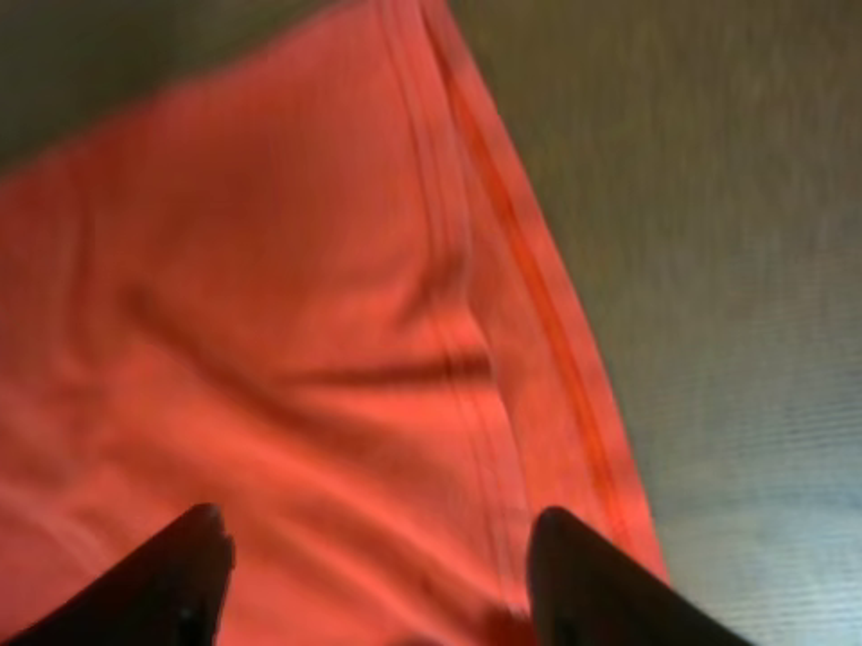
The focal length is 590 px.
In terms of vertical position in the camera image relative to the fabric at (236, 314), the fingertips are further down.
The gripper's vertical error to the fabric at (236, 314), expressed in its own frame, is 2.2 cm down.
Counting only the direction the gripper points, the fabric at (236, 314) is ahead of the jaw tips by 13.8 cm.
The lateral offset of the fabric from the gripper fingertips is 5.6 cm left.
